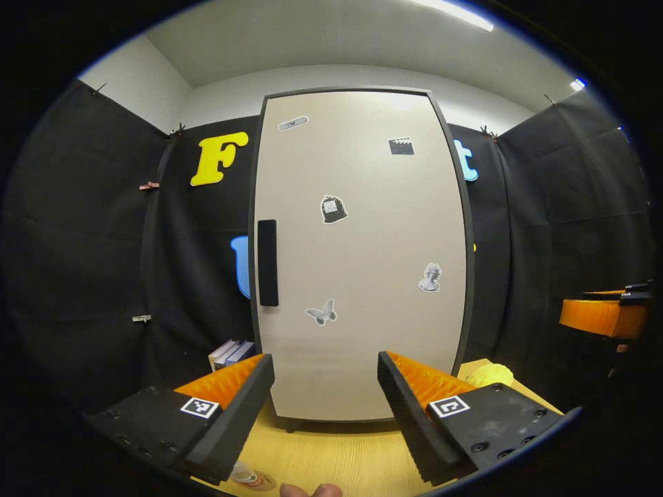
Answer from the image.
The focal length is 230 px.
Between the tall cabinet near 360,262 and the surface at 387,388, what's closest to the camera?
Answer: The surface at 387,388.
Identify the one closer to the camera: the surface at 397,275 or the surface at 452,101.
Answer: The surface at 397,275.
I want to know how far the surface at 486,321 is from the camera.
Answer: 79.2 centimeters.
Distance from camera to the surface at 165,326: does it exceed 40 centimeters?
Answer: Yes.
Tell me the distance from the camera to the surface at 447,357.
Answer: 32.5 centimeters.
Could you estimate how far the surface at 503,226 is from the camera?
Answer: 79.4 centimeters.
